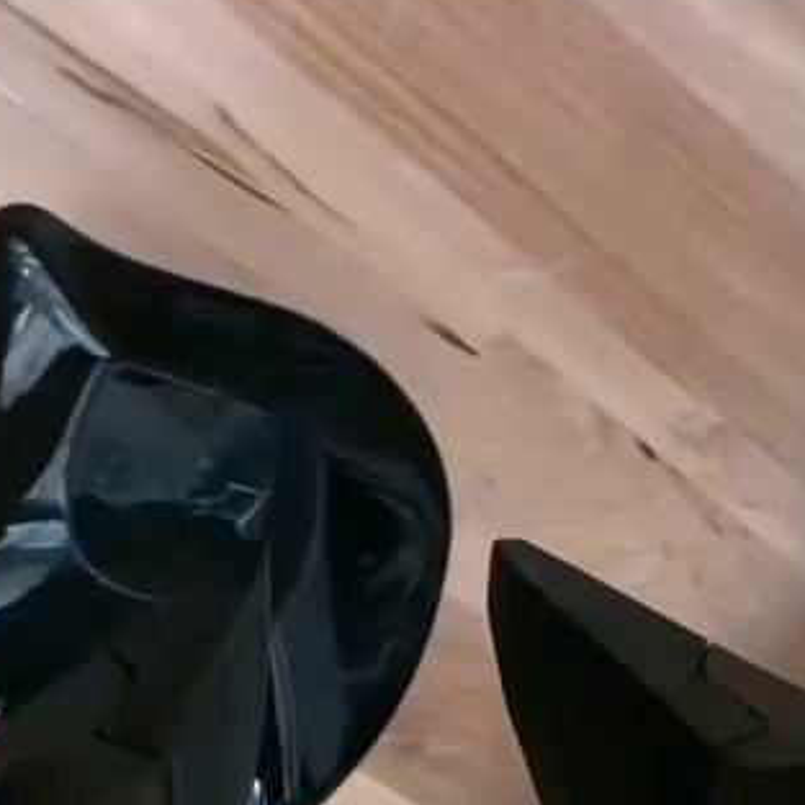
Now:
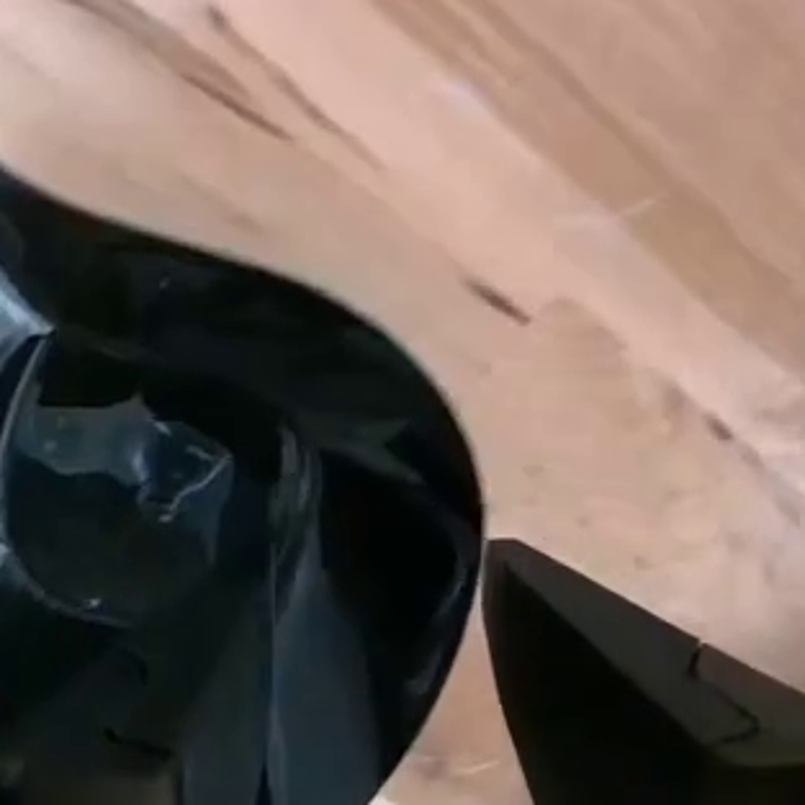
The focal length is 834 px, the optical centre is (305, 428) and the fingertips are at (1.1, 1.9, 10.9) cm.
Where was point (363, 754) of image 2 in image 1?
[350, 727]
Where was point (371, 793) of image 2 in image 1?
[356, 762]
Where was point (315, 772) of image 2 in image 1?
[314, 734]
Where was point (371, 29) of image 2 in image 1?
[344, 124]
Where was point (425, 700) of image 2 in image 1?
[400, 685]
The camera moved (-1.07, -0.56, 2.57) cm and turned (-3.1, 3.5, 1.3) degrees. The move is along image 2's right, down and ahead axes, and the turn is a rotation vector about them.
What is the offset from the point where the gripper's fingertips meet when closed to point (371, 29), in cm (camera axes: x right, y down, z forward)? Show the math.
Same point in image 1: (344, 124)
Lens distortion: small
Corrected for the turn = (344, 124) rotated by (3.1, -3.5, -1.3) degrees = (286, 72)
Shift in x = 286 - 371 = -85 px
Pixels from centre = 286 - 305 = -19 px
Depth = (focal length * move right - pixels from centre * move ahead) / shift = (834 * (-1.07) - (-19) * 2.57) / (-85) = (-892.38 - (-48.83)) / (-85) = -843.55 / (-85) = 9.9 cm
Right of the camera = (x - centre x) * depth / focal length = (371 - 305) * 9.9 / 834 = 0.8 cm
Down from the camera = (y - centre y) * depth / focal length = (29 - 428) * 9.9 / 834 = -4.7 cm
Offset = (right, down, depth) - fingertips = (0.8, -4.7, 9.9) - (1.1, 1.9, 10.9) = (-0.3, -6.6, -1.0) cm
Is that point where the fingertips would close? no
